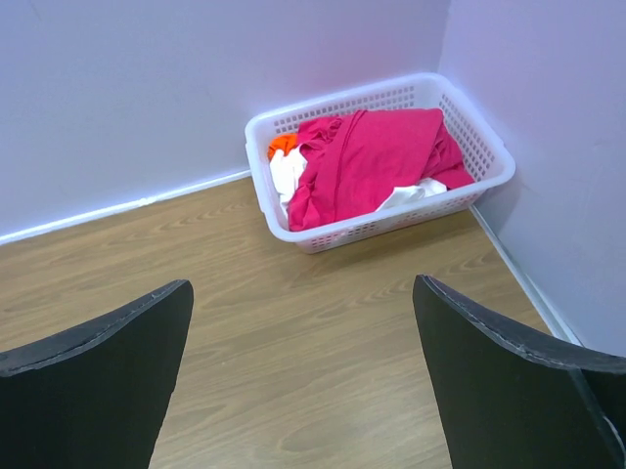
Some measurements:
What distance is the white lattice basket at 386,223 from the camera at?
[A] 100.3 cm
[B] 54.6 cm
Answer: [B]
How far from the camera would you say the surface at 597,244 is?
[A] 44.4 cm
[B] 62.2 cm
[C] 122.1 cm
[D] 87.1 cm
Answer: [A]
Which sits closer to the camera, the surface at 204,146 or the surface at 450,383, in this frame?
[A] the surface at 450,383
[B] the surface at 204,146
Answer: [A]
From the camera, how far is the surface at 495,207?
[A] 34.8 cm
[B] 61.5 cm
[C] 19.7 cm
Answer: [B]
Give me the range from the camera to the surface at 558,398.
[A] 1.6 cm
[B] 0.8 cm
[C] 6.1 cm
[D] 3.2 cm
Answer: [C]
